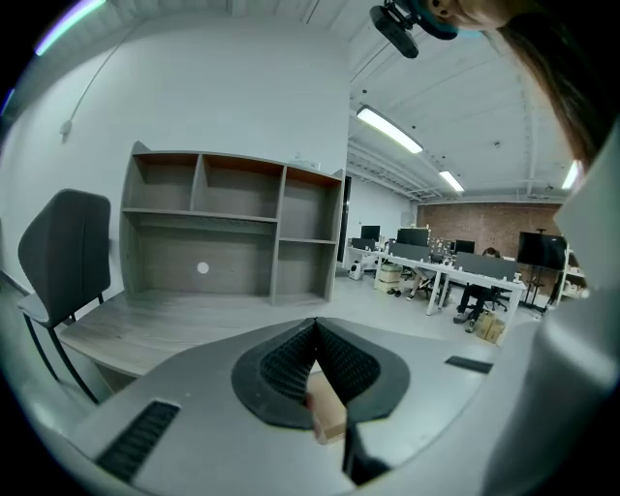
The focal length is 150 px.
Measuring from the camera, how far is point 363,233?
3.34 metres

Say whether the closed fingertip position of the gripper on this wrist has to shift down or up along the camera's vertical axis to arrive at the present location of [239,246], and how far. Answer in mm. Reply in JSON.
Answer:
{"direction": "up", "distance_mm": 56}

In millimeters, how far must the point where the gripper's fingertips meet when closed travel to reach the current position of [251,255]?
580

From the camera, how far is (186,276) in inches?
20.52

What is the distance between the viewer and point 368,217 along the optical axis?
3842 mm

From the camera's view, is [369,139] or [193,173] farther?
[369,139]

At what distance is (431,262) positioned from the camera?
76.13 inches

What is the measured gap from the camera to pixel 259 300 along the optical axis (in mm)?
582

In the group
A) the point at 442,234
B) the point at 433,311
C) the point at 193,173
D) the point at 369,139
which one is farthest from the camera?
the point at 442,234

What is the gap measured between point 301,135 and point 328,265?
25.76 inches

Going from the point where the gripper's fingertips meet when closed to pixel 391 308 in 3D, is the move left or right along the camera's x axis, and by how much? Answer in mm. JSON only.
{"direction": "right", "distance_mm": 1216}

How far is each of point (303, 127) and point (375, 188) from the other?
3842 millimetres

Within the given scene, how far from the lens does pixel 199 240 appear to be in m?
0.53

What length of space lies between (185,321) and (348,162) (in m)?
3.84

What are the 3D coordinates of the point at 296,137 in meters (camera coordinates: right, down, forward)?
(-0.072, -0.534, 0.610)

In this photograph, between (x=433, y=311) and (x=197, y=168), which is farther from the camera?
(x=433, y=311)

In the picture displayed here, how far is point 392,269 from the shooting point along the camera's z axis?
2607 millimetres

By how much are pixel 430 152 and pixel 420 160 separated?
0.29m

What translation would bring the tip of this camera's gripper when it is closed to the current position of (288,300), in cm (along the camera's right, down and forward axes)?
(-11.2, 18.5, 51.4)

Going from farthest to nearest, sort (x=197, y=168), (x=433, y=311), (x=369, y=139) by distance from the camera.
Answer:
(x=369, y=139)
(x=433, y=311)
(x=197, y=168)

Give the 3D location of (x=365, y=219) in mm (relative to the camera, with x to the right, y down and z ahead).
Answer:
(1471, -757, 3823)

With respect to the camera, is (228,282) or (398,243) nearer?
(228,282)

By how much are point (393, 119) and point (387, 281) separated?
109.55 inches

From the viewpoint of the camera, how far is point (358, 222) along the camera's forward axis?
12.358 ft

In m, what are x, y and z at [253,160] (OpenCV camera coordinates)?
(-0.210, -0.314, 0.463)

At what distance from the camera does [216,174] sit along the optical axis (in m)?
0.52

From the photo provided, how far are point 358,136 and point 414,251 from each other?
216.5cm
